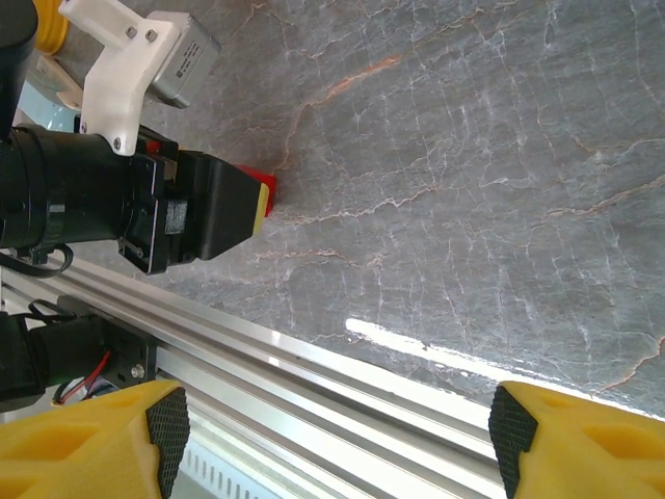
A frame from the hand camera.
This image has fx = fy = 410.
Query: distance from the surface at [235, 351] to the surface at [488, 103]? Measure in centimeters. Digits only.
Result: 26.6
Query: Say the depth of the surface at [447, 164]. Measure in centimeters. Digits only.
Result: 22.9
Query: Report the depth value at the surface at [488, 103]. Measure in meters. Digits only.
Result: 0.214
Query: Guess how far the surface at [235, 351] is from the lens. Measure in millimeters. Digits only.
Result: 341
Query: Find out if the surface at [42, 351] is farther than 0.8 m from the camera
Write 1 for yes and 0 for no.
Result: 0
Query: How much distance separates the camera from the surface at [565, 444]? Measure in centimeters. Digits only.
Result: 6.5
